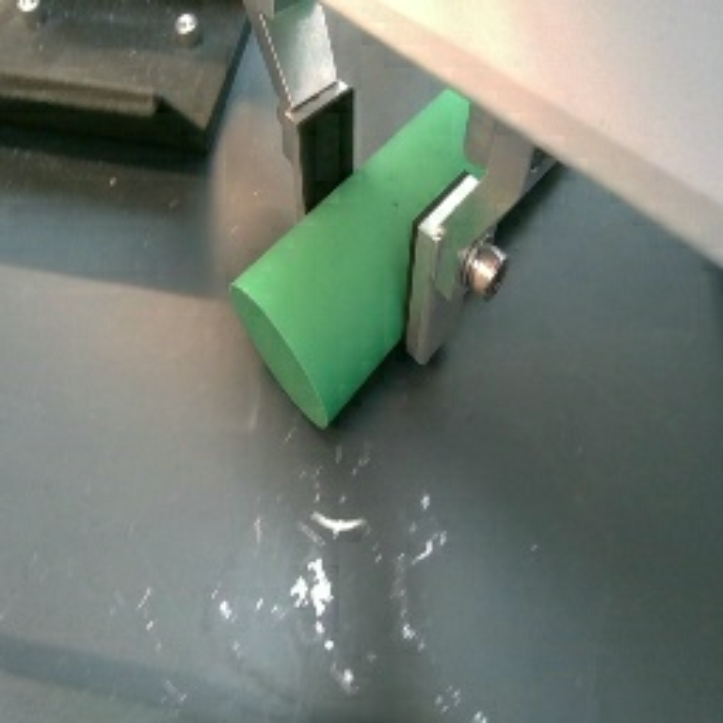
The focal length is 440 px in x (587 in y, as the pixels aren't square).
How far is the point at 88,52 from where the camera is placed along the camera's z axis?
7.76 inches

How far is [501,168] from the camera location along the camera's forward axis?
0.342 ft

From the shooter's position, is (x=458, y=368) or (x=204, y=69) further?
(x=204, y=69)

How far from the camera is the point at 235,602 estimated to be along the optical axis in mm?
118

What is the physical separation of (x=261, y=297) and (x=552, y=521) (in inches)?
3.81

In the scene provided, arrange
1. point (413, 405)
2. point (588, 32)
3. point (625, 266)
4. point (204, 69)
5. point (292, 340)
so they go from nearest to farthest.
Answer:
point (588, 32)
point (292, 340)
point (413, 405)
point (625, 266)
point (204, 69)

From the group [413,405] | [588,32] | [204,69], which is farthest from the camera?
[204,69]

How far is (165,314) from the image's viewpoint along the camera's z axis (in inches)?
6.01

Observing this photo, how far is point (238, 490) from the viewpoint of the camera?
13.0 centimetres

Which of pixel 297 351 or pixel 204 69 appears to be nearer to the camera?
pixel 297 351

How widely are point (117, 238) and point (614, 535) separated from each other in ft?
0.604

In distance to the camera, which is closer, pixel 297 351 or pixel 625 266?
pixel 297 351

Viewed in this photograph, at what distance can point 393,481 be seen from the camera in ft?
0.432

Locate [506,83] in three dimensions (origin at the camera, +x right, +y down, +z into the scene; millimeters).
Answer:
(24, -33, 70)

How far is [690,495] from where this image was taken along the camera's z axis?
131 mm

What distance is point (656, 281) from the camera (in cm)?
16.1

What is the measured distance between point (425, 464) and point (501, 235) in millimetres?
78

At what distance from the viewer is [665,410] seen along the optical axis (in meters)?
0.141

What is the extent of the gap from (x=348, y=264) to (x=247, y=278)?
1.18 inches

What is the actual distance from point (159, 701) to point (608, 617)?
0.118m

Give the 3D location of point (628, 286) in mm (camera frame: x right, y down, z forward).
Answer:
(101, -21, 160)

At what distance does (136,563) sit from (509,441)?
0.112m

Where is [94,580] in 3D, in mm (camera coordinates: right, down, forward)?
(-71, 45, 119)
